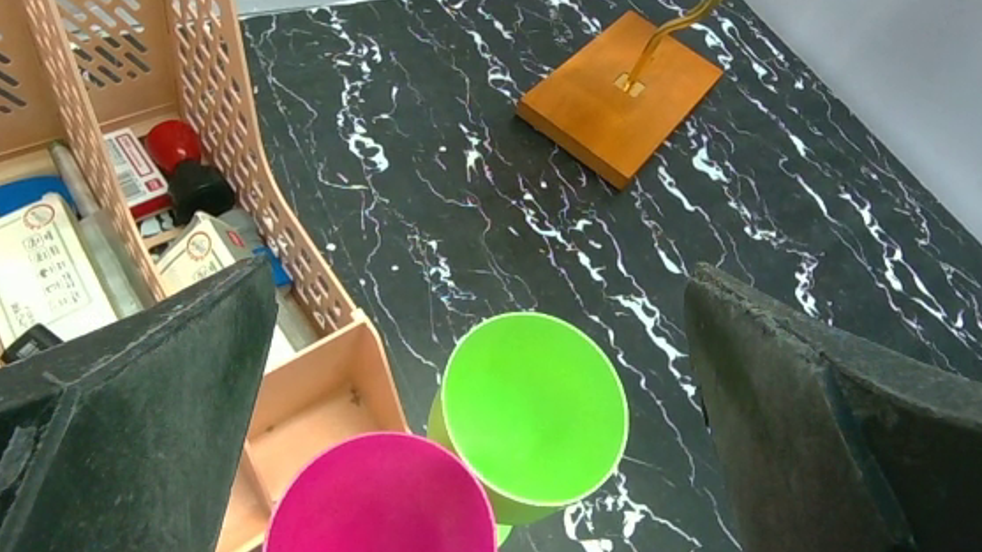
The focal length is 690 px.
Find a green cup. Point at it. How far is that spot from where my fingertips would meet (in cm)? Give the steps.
Where the fingertips would meet: pixel (475, 281), depth ≈ 14.9 cm
Green cup: pixel (529, 404), depth ≈ 34.0 cm
Ahead = object depth - fingertip depth = 34.0 - 14.9 = 19.1 cm
Right of the fingertips ≈ 2.4 cm
Down from the fingertips ≈ 8.5 cm
Total distance = √(ahead² + right² + down²) = √(19.1² + 2.4² + 8.5²) = 21.0 cm
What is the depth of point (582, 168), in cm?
61.2
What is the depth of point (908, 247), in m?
0.65
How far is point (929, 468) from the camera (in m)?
0.07
